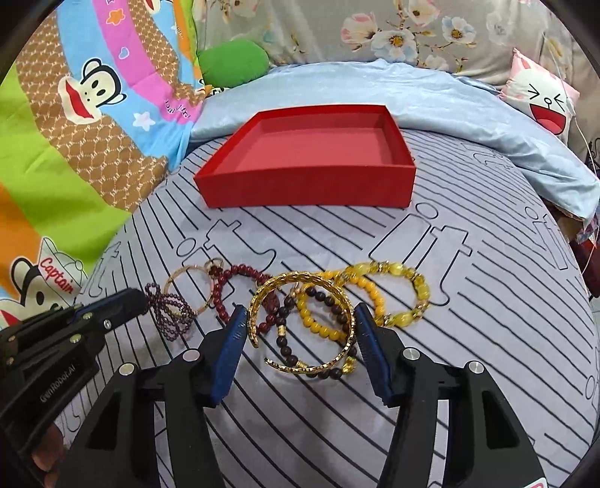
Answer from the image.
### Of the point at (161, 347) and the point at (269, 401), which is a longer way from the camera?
The point at (161, 347)

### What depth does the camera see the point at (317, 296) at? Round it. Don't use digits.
Seventeen centimetres

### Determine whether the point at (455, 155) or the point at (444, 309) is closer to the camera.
The point at (444, 309)

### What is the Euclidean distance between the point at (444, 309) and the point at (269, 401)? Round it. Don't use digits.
Fourteen centimetres

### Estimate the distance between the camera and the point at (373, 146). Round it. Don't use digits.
Thirty-two centimetres

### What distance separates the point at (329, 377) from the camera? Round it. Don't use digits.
Fourteen centimetres

